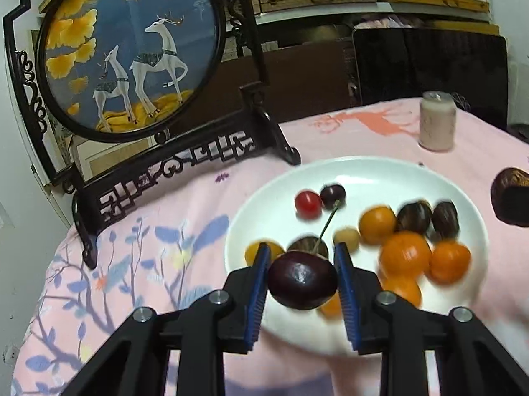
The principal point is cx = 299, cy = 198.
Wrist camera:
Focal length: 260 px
How is the deer screen positioned relative to the camera? Give its x, y, z in meters, where the axes are x right, y forward, z up.

-0.244, 0.272, 0.187

